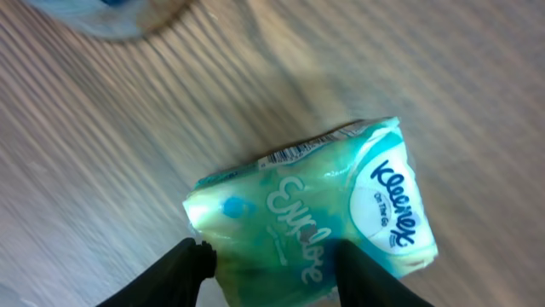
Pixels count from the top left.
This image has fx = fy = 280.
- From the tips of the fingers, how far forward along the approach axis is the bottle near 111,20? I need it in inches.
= 1.1
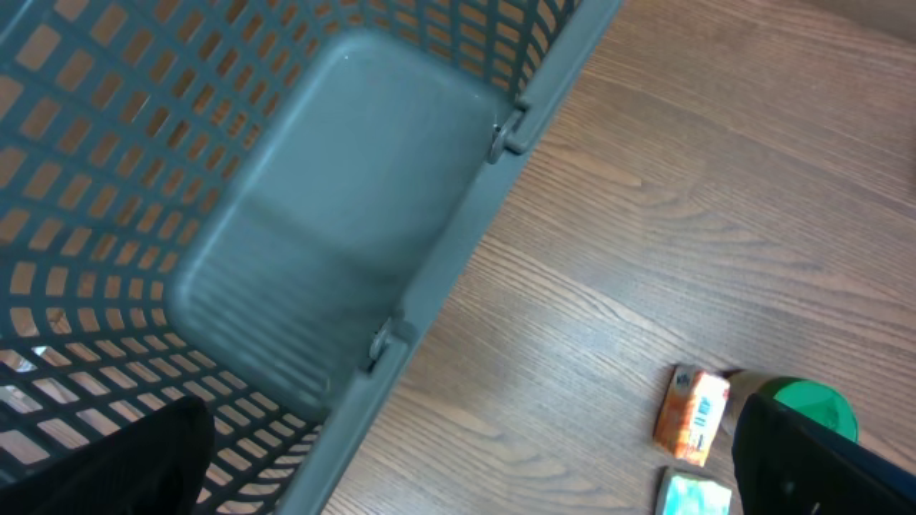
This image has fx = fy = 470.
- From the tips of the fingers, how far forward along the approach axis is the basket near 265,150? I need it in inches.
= 15.5
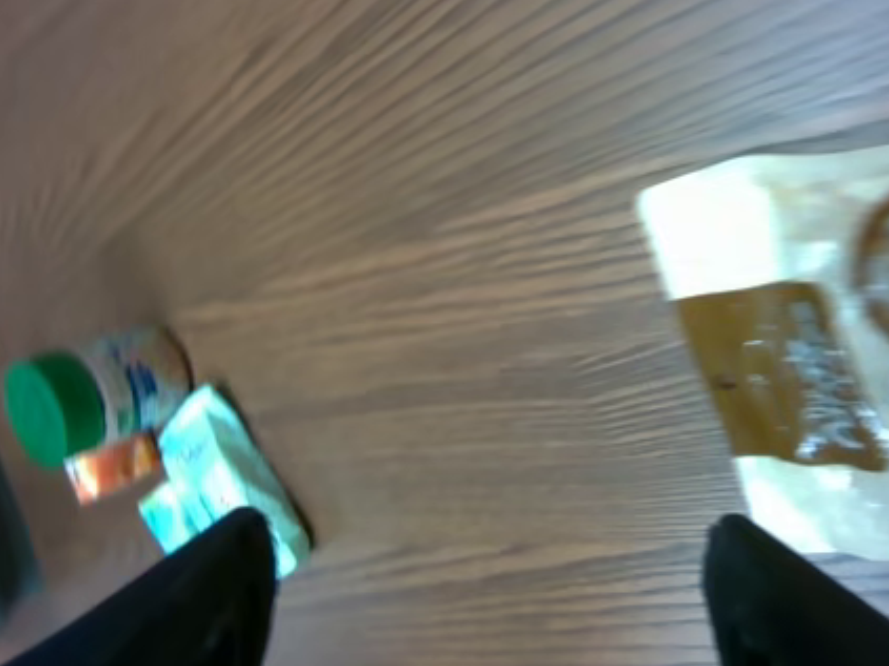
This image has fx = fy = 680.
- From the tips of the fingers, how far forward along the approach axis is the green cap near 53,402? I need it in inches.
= 9.7
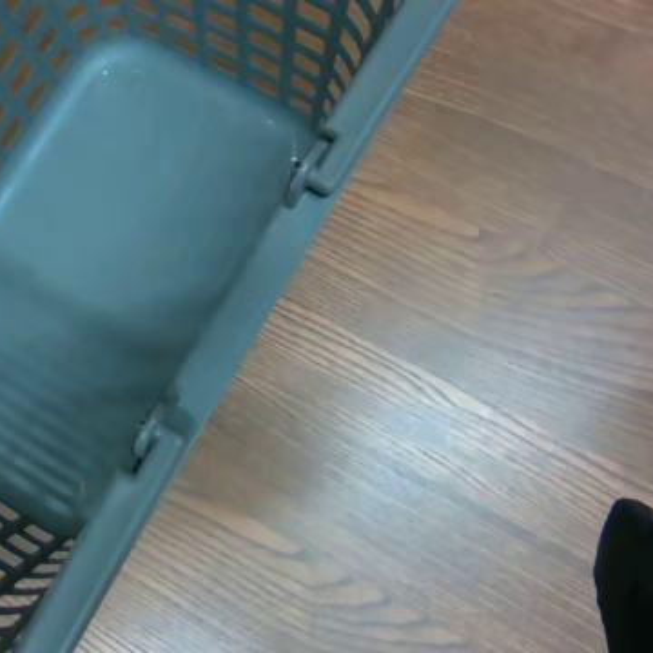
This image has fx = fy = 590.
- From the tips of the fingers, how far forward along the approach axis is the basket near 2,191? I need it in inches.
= 15.7
